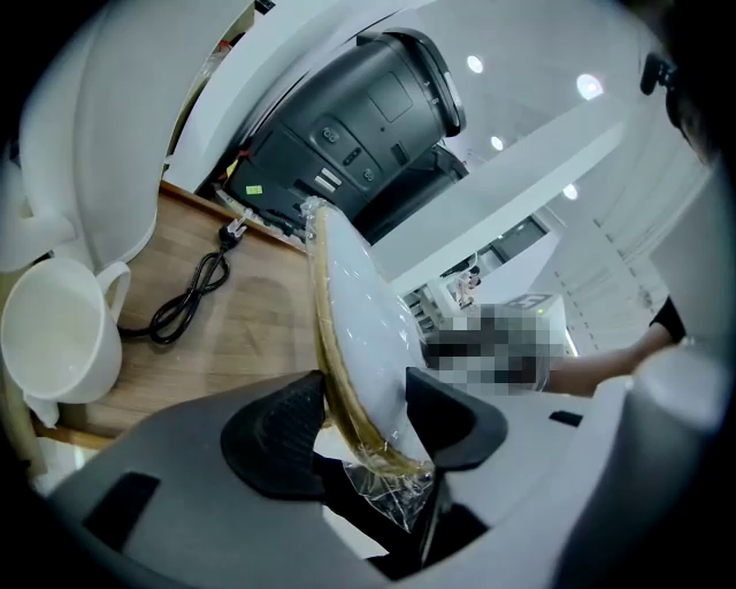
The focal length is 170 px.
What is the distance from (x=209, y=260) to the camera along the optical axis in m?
0.169

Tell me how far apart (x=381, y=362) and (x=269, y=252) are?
0.827ft

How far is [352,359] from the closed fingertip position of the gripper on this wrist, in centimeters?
2.7

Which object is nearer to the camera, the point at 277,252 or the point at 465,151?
the point at 277,252

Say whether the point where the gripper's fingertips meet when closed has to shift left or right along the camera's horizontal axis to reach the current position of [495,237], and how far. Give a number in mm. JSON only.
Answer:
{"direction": "right", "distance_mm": 586}

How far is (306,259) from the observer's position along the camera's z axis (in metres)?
0.320

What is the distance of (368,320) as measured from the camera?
111mm

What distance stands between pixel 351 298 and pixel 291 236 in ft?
2.488

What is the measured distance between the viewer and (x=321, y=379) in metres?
0.086

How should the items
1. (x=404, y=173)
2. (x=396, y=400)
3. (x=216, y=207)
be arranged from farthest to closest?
1. (x=404, y=173)
2. (x=216, y=207)
3. (x=396, y=400)

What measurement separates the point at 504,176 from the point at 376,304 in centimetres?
84.7

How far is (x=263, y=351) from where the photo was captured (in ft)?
0.605

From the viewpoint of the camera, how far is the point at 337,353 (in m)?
0.091

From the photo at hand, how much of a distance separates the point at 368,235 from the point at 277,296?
3.008 ft

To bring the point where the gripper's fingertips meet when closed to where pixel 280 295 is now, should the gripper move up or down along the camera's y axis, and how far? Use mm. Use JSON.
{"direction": "up", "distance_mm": 47}

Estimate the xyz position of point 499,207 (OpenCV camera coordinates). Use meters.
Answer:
(0.509, -0.316, 0.524)

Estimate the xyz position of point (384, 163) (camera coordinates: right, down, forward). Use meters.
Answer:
(0.080, -0.534, 0.631)

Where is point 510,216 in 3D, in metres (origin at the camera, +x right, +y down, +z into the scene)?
(0.608, -0.312, 0.573)

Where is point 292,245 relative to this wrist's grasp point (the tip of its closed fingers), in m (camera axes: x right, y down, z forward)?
(-0.139, -0.135, 0.183)

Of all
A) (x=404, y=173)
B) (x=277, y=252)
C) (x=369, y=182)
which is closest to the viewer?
(x=277, y=252)

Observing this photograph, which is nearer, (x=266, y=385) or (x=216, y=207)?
(x=266, y=385)

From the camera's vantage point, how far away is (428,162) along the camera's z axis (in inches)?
34.96

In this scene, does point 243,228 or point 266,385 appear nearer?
point 266,385

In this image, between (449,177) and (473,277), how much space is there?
9.696 ft

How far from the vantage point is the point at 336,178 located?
620 mm

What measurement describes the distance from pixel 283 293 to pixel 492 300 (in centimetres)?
574.2

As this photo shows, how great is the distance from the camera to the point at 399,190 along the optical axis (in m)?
0.980
